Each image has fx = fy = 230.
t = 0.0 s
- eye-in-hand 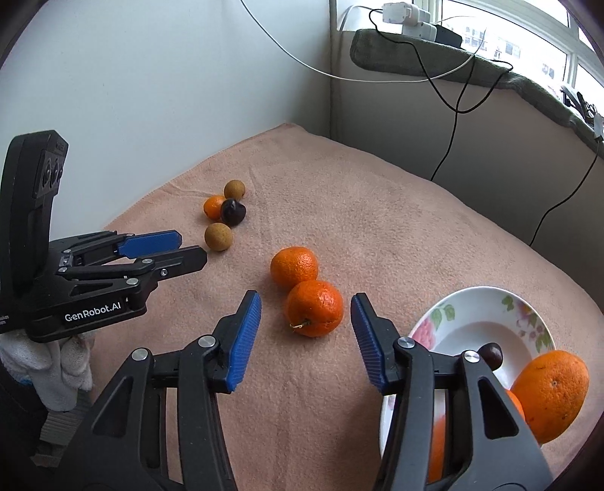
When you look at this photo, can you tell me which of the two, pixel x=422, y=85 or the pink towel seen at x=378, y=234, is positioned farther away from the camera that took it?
Pixel x=422, y=85
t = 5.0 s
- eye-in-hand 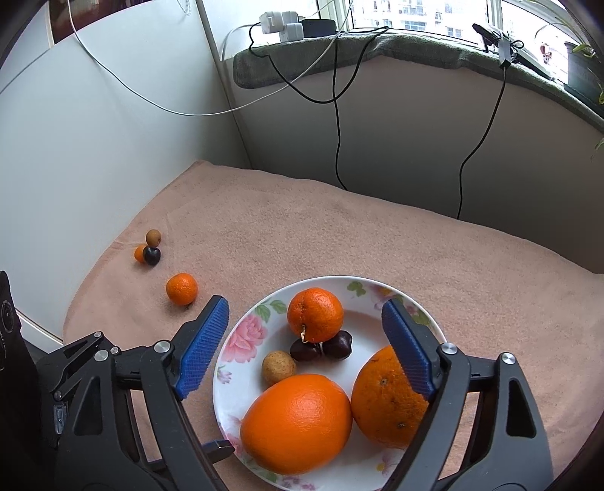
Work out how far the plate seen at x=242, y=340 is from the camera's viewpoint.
0.170 m
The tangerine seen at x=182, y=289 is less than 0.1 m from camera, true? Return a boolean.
False
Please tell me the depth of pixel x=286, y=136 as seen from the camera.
0.450 m
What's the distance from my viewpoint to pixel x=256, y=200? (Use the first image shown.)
0.261 m
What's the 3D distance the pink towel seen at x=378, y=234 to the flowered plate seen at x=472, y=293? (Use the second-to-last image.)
0.108 m
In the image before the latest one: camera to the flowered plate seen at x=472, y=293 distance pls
0.138 m
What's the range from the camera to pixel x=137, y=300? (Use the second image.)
0.242 m
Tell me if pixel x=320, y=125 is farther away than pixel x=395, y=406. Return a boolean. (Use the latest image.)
True
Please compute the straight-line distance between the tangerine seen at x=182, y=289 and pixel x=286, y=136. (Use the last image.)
0.365 m
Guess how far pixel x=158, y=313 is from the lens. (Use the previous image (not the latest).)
0.168 m
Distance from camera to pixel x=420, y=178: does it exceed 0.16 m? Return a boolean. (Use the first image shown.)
True
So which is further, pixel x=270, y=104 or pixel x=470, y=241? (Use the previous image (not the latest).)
Pixel x=270, y=104
